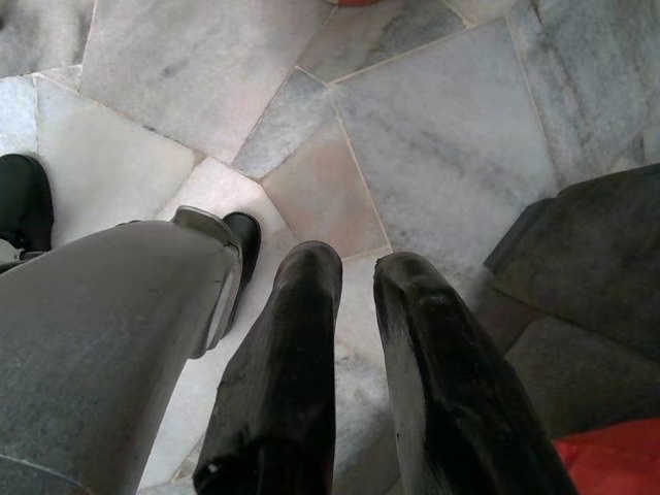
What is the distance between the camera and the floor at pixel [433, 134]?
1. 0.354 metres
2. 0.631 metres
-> 2
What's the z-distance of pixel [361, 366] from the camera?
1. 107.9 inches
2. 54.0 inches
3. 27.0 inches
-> 3
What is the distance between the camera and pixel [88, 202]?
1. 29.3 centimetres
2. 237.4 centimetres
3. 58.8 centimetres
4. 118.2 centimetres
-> 3
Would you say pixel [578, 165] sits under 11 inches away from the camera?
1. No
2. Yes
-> 1
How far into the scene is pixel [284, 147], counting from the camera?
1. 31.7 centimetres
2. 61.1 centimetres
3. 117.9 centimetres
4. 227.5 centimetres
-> 2
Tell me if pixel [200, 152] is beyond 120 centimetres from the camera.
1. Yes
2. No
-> 2
